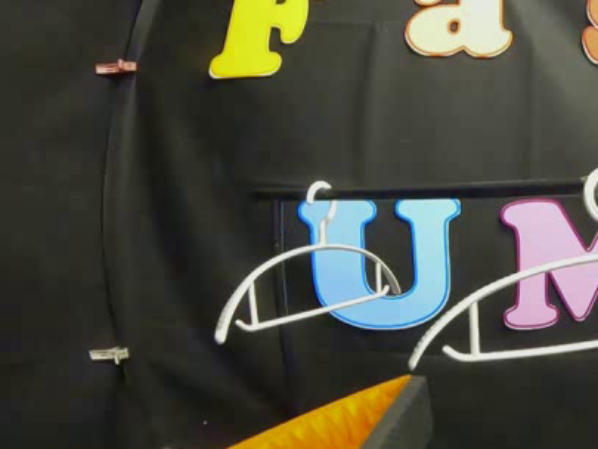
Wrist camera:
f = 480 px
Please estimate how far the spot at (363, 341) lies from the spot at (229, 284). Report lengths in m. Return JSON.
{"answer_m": 0.328}
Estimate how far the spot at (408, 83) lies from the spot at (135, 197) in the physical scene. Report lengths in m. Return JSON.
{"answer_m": 0.718}
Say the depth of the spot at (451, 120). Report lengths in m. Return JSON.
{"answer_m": 0.922}
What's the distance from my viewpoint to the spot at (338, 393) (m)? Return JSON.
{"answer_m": 0.999}
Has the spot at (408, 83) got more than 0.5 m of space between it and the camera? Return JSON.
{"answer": true}
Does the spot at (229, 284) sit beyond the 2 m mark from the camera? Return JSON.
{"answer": false}
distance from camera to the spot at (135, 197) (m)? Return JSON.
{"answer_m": 1.121}
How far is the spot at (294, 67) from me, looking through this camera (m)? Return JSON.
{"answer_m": 1.019}
